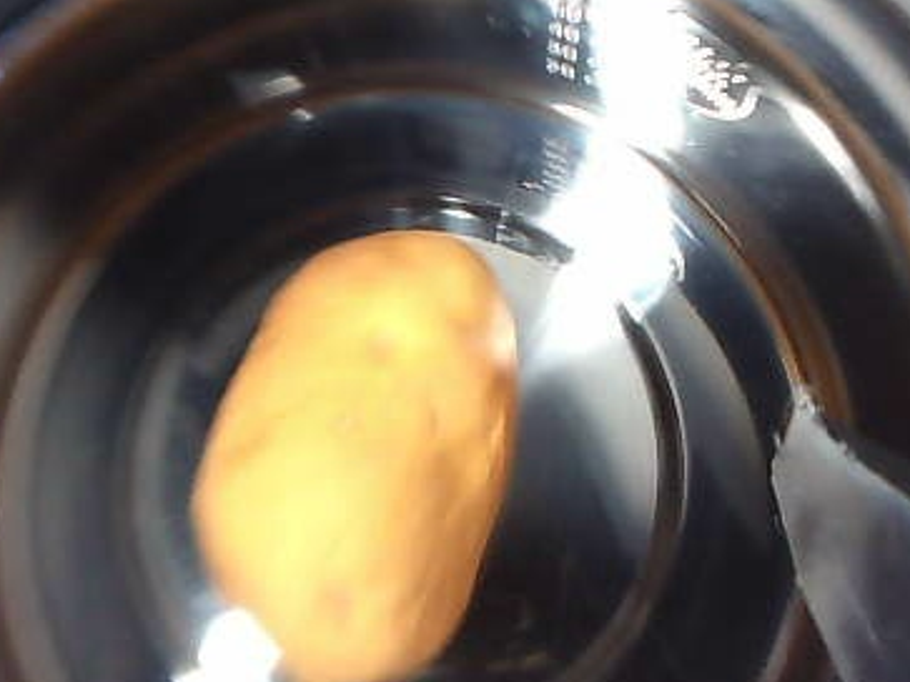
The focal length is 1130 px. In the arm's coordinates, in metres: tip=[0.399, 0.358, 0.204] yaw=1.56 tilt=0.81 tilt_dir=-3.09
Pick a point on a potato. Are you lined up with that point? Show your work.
Potato: pixel (357, 457)
Where the gripper would land, going straight down: (405, 535)
Gap right in the image: about -0.008 m
Gap up in the image: about 0.012 m
Image right, in the arm's axes = (cos(yaw), sin(yaw)) = (cos(1.56), sin(1.56)) = (0.011, 1.000)
Image up, in the arm's axes = (-sin(yaw), cos(yaw)) = (-1.000, 0.011)
Move = gap right * image right + gap up * image up = -0.008 * (0.011, 1.000) + 0.012 * (-1.000, 0.011) = (-0.012, -0.008) m
New position = tip + move = (0.399, 0.358) + (-0.012, -0.008) = (0.387, 0.350) m
Length of the move = sqrt((-0.012)^2 + (-0.008)^2) = 0.014 m
Lined up (within 0.02 m)? 0.014 < 0.02, so yes
